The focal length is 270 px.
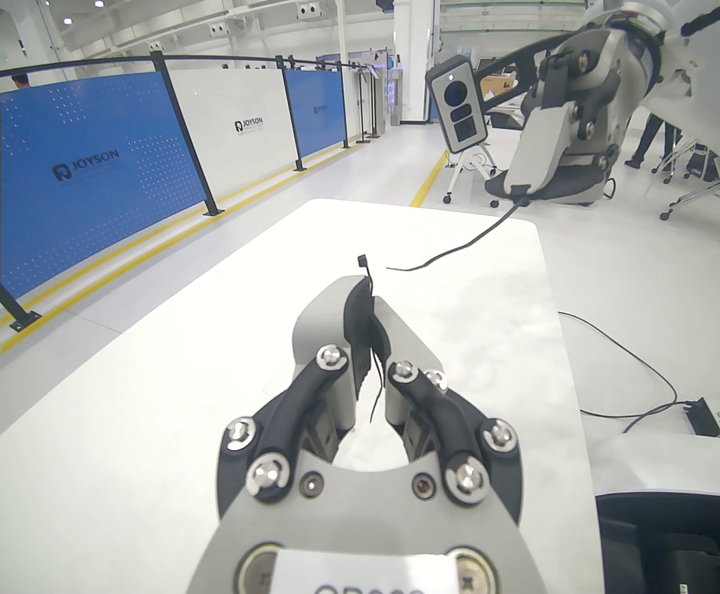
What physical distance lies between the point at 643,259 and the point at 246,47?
19.837ft

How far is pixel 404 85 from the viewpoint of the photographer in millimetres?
4433

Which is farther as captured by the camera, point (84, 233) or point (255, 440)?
point (84, 233)

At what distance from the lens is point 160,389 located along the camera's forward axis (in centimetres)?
31.0

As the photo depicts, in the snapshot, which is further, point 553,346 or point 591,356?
point 591,356

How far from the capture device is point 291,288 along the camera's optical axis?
1.487ft

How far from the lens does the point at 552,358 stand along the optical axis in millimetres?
321

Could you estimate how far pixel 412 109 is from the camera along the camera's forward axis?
464.8 cm

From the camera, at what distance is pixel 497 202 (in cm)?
212.1

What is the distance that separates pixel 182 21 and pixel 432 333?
633.2 centimetres

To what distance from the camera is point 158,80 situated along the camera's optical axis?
5.361 ft

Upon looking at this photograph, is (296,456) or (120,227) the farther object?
(120,227)

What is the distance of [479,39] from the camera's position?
4.099m

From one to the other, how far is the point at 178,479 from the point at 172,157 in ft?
7.687

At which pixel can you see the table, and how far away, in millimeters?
[169,365], 337 millimeters

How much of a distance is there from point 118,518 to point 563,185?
40.6 cm

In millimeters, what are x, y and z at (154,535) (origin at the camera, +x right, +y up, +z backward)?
(-175, -197, -203)

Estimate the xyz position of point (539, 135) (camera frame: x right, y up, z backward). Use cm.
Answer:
(8.9, 8.3, -13.3)

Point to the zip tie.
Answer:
(363, 261)
